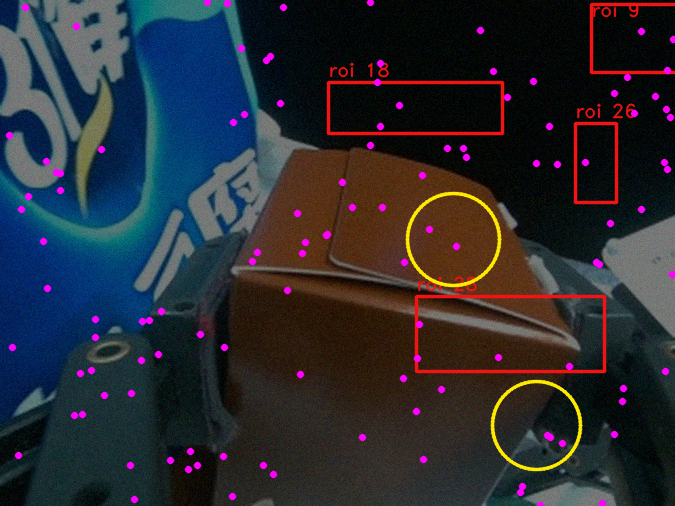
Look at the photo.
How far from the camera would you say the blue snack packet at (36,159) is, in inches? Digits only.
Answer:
3.2
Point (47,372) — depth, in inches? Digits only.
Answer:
3.2
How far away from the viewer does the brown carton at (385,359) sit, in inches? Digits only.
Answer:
3.0
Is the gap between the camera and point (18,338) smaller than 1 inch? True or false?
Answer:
false
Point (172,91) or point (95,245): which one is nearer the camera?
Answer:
point (95,245)
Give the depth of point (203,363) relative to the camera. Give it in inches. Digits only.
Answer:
3.0
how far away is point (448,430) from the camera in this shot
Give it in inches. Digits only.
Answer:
3.3
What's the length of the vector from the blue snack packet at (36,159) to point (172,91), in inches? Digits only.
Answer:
2.1
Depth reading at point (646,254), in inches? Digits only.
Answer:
7.4
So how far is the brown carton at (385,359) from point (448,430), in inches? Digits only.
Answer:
0.8
